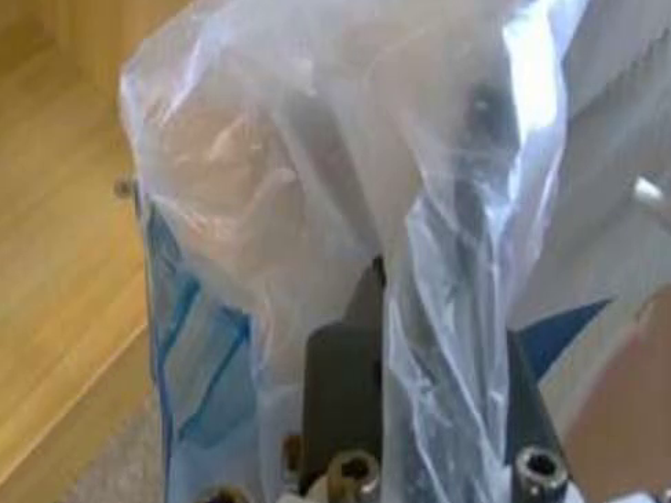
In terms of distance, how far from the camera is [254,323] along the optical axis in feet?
0.45

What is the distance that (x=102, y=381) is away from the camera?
40.1 cm

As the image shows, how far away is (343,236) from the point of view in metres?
0.13

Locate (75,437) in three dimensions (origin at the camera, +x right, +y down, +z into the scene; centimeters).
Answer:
(-16.1, 8.6, 40.8)

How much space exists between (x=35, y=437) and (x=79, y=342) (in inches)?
2.01

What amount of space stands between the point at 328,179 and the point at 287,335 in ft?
0.08

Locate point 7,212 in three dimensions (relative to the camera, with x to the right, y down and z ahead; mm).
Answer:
(-205, -18, 419)

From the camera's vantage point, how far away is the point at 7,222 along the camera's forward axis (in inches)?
16.37

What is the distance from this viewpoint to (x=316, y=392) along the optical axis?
0.11 metres

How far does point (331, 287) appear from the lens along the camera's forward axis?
13.1cm

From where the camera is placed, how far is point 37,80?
0.47m

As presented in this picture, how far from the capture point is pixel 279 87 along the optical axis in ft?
0.46

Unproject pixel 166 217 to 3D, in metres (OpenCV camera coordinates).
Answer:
(-0.036, -0.005, 0.143)

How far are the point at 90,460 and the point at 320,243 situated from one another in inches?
14.82

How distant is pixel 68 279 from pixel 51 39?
0.521ft

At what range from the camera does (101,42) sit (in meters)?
0.50

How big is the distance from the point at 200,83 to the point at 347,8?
0.03 m

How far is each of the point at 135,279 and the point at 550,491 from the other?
1.216ft
